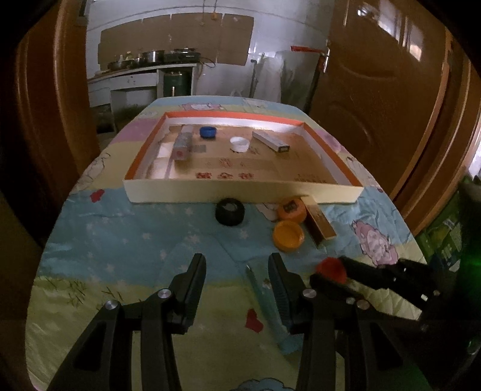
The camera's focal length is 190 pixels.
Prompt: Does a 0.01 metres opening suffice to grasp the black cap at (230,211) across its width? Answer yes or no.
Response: no

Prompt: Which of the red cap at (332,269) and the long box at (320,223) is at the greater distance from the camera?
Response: the long box

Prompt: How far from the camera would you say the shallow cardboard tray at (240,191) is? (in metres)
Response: 0.192 metres

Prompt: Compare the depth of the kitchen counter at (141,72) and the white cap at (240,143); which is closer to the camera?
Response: the white cap

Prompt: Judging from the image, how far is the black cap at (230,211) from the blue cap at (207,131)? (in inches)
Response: 7.2 inches

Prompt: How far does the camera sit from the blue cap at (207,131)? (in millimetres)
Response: 294 millimetres

